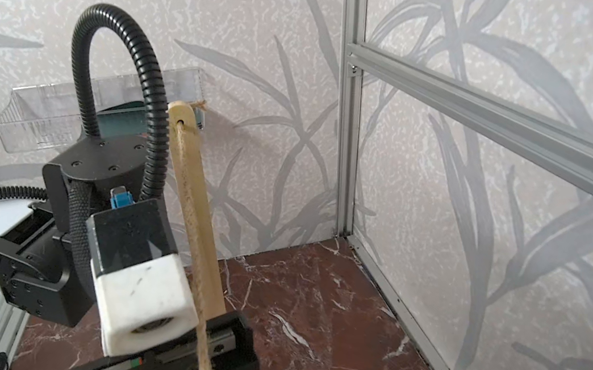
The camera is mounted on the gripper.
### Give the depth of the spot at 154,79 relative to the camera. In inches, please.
about 6.2 inches

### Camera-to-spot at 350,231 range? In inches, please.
about 37.8 inches

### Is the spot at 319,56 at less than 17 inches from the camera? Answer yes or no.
no

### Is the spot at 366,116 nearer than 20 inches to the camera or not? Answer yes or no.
no

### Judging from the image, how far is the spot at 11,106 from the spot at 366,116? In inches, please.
about 26.6 inches

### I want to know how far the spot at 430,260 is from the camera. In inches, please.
about 26.8 inches

